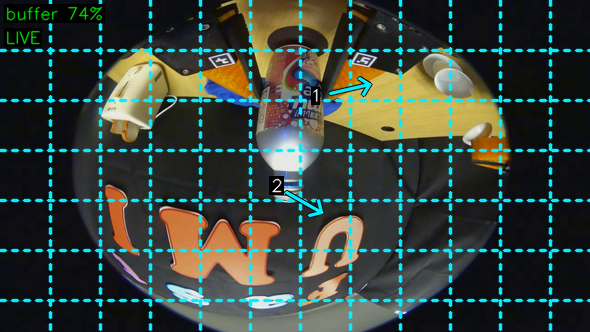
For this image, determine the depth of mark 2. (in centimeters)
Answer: 42.7 cm
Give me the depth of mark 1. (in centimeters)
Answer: 23.0 cm
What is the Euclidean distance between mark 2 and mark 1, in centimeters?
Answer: 41.1 cm
